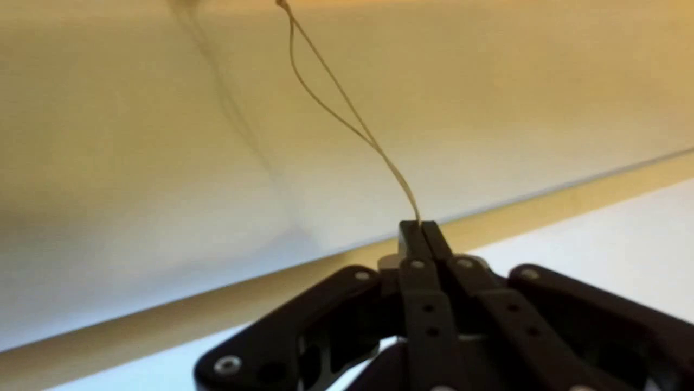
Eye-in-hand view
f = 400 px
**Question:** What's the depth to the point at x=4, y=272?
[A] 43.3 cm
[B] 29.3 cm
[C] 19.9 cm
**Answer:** [C] 19.9 cm

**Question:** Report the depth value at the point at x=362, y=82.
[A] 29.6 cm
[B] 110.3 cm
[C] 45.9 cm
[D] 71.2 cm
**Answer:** [A] 29.6 cm

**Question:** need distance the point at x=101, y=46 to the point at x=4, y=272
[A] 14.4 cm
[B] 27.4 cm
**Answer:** [A] 14.4 cm

